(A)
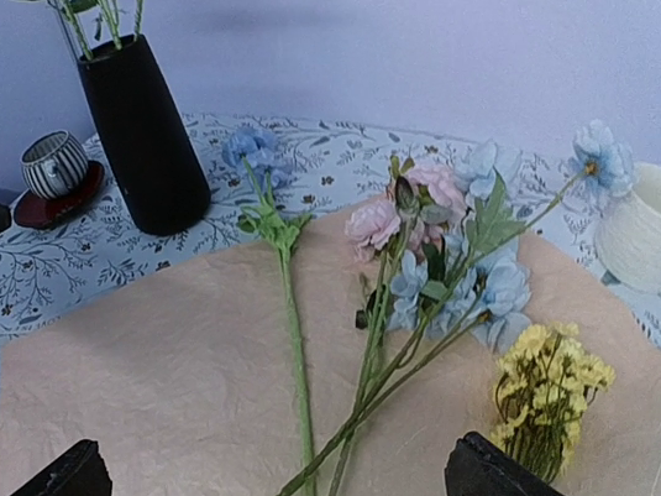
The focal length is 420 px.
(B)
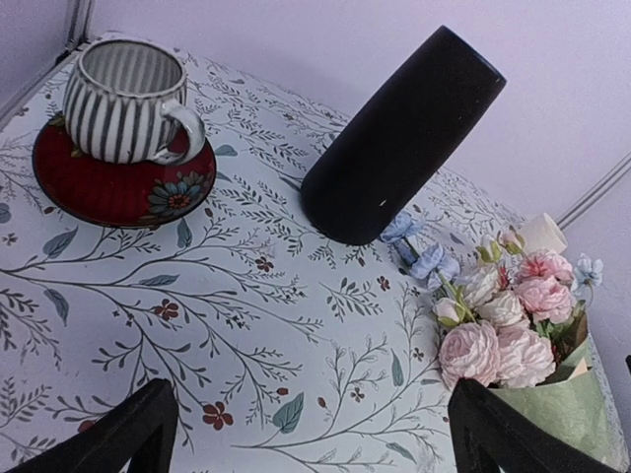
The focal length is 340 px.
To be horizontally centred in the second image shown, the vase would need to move left.
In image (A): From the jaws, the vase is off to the left as seen in the photo.
